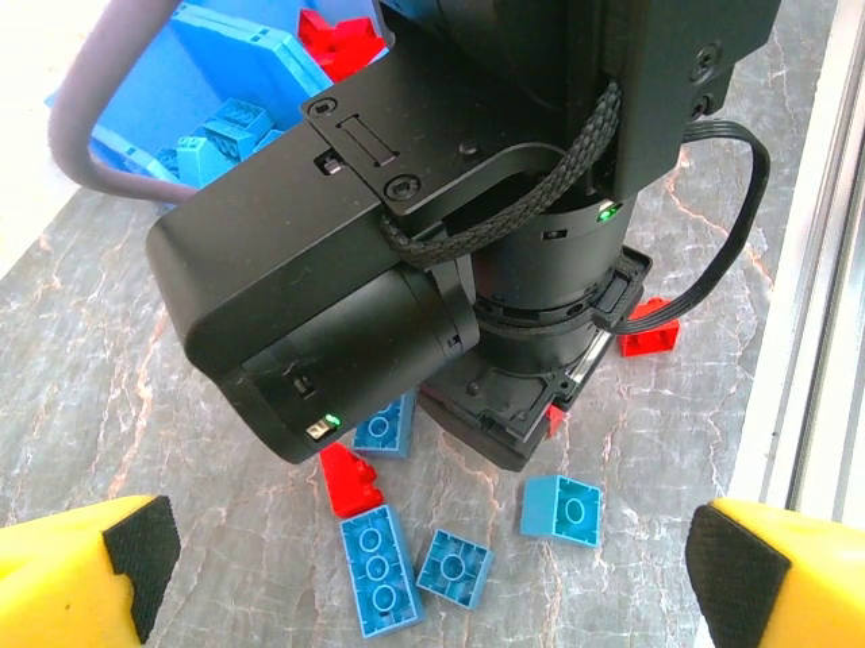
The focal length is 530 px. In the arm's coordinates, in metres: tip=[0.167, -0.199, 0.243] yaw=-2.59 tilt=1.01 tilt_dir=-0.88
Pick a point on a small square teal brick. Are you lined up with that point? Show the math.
Small square teal brick: at (560, 505)
Going straight down, the gripper lands at: (537, 602)
Error right in the picture ≈ 0.019 m
Error up in the picture ≈ 0.046 m
Picture right, in the arm's axes = (cos(yaw), sin(yaw)) = (cos(-2.59), sin(-2.59)) = (-0.852, -0.524)
Picture up, in the arm's axes = (-sin(yaw), cos(yaw)) = (0.524, -0.852)
Move = error right · picture right + error up · picture up = 0.019 · (-0.852, -0.524) + 0.046 · (0.524, -0.852) = (0.008, -0.049) m
New position = tip + move = (0.167, -0.199) + (0.008, -0.049) = (0.175, -0.248) m
Distance to move = √(0.008² + (-0.049)²) = 0.050 m
Lined up (within 0.02 m)? 0.050 ≥ 0.02, so no
